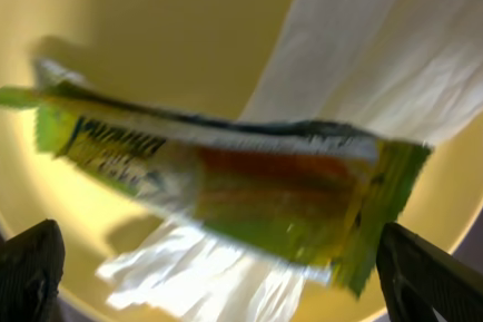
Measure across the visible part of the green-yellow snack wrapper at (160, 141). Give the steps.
Physical size: about 13.1 cm
Endpoints: (3, 88), (390, 220)
Size in pixels = sqrt((390 - 3)^2 + (220 - 88)^2) = 409 px
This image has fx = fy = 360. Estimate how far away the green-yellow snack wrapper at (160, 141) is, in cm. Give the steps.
Distance from the camera = focal length * physical size / size in pixels = 360 * 13.1 / 409 = 11.5 cm
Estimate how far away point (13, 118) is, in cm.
13.9
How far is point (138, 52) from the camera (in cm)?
14.1
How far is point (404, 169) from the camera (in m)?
0.093
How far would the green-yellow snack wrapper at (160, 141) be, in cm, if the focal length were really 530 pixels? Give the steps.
Distance from the camera = focal length * physical size / size in pixels = 530 * 13.1 / 409 = 17.0 cm
